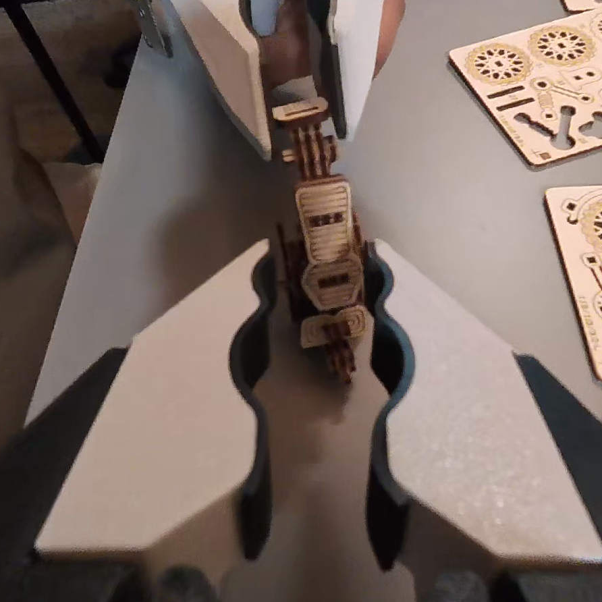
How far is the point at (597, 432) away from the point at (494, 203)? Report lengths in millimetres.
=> around 172 mm
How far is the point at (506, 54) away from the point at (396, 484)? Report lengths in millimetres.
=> around 276 mm
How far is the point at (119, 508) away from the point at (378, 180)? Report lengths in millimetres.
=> around 204 mm
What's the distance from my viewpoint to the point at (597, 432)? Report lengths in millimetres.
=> around 77 mm
